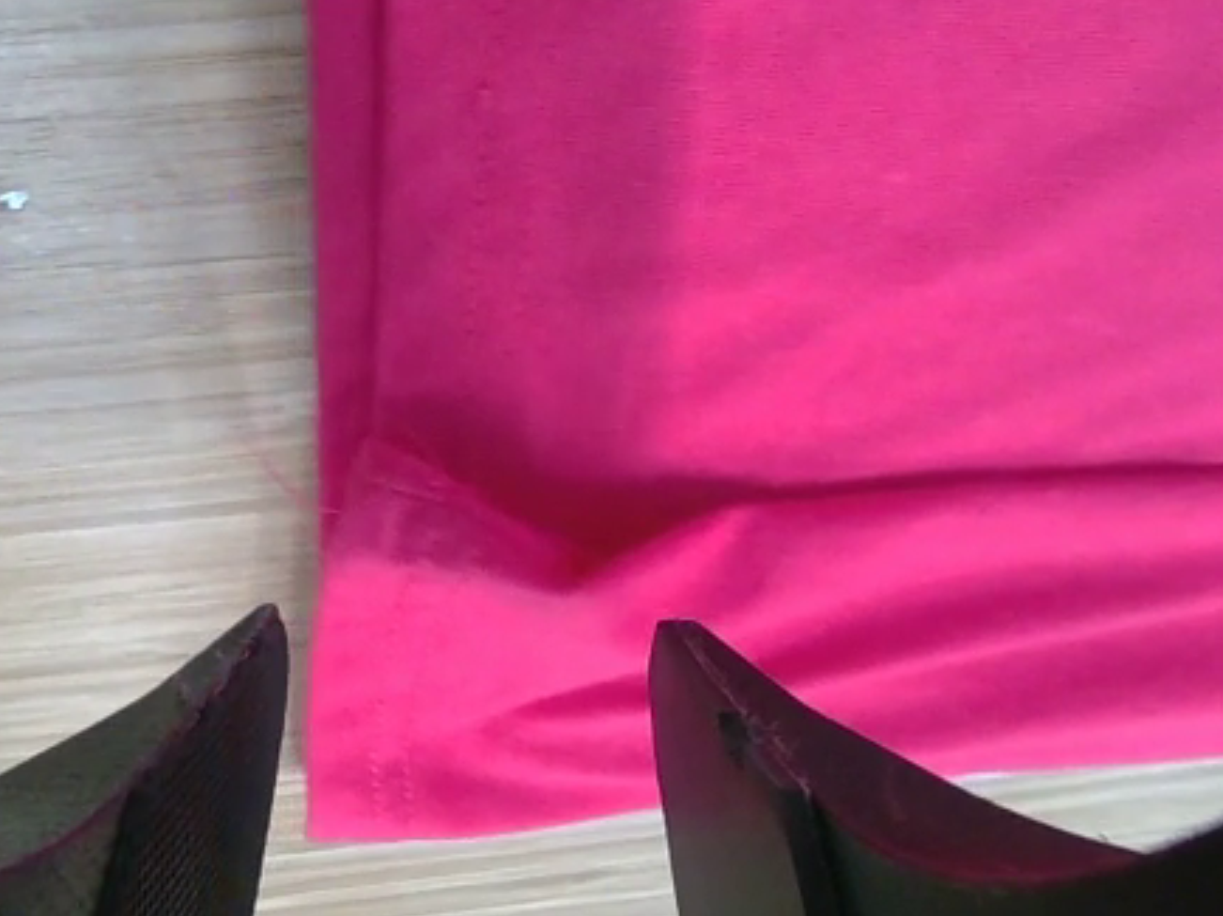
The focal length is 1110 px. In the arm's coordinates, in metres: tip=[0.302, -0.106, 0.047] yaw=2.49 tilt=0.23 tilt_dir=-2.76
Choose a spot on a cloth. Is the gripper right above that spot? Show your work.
Cloth: pixel (858, 226)
Where the gripper would land: (459, 527)
Gap right in the picture ~ 0.057 m
Gap up in the picture ~ 0.042 m
Picture right, in the arm's axes = (cos(yaw), sin(yaw)) = (cos(2.49), sin(2.49)) = (-0.795, 0.606)
Picture up, in the arm's axes = (-sin(yaw), cos(yaw)) = (-0.606, -0.795)
Move = gap right * picture right + gap up * picture up = 0.057 * (-0.795, 0.606) + 0.042 * (-0.606, -0.795) = (-0.071, 0.001) m
Target = tip + move = (0.302, -0.106) + (-0.071, 0.001) = (0.231, -0.105) m
Length of the move = sqrt((-0.071)**2 + 0.001**2) = 0.071 m
Lined up (within 0.02 m)? 0.071 >= 0.02, so no
